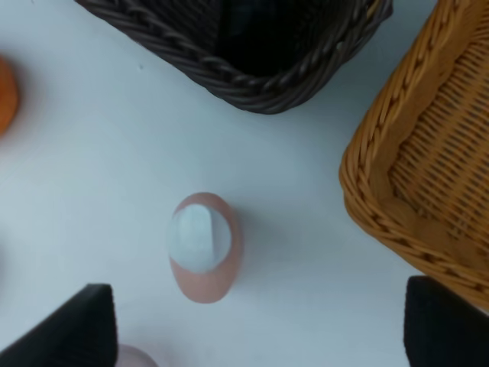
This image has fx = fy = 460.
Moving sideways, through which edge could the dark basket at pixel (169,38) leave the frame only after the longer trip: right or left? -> right
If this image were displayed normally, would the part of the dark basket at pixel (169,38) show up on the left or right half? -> left
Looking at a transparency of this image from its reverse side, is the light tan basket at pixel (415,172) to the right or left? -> left
